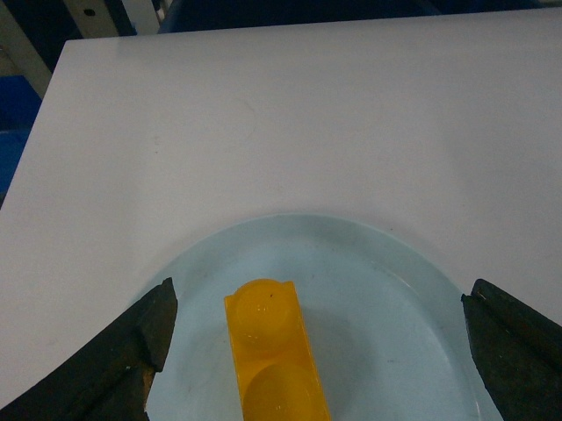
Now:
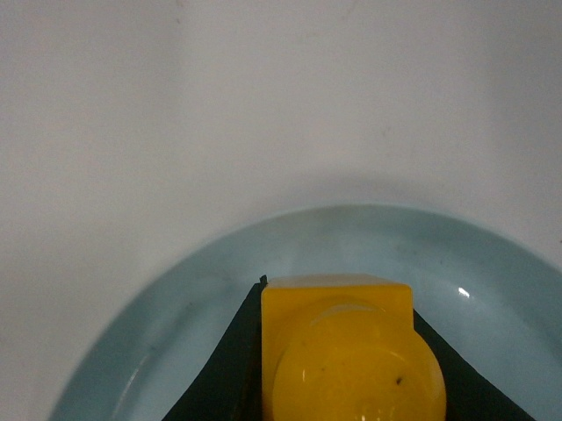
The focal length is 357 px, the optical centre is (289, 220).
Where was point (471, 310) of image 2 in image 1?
[349, 281]
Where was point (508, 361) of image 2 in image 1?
[378, 307]
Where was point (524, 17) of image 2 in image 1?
[357, 126]
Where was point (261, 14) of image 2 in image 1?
[206, 145]
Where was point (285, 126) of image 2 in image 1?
[225, 200]
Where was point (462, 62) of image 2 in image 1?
[326, 152]
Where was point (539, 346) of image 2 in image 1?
[393, 293]
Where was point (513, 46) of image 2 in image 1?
[353, 140]
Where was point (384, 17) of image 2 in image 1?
[277, 136]
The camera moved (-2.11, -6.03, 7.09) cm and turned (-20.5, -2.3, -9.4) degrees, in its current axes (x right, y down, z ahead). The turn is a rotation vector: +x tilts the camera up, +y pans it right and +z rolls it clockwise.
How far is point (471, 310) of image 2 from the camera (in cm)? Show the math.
In image 1: (349, 281)
Lens distortion: small
Corrected for the turn = (349, 281) rotated by (20.5, 2.3, 9.4) degrees = (364, 163)
Disparity in y = 163 - 310 = -147 px
Pixels from centre = 163 - 220 = -57 px
Depth = (focal length * move down - pixels from centre * move ahead) / disparity = (357 * (-6.03) - (-57) * 7.09) / (-147) = (-2152.71 - (-404.13)) / (-147) = -1748.58 / (-147) = 11.9 cm
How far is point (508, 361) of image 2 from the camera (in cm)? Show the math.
In image 1: (378, 307)
Lens distortion: small
Corrected for the turn = (378, 307) rotated by (20.5, 2.3, 9.4) degrees = (386, 192)
Disparity in y = 192 - 361 = -169 px
Pixels from centre = 192 - 220 = -28 px
Depth = (focal length * move down - pixels from centre * move ahead) / disparity = (357 * (-6.03) - (-28) * 7.09) / (-169) = (-2152.71 - (-198.52)) / (-169) = -1954.19 / (-169) = 11.6 cm
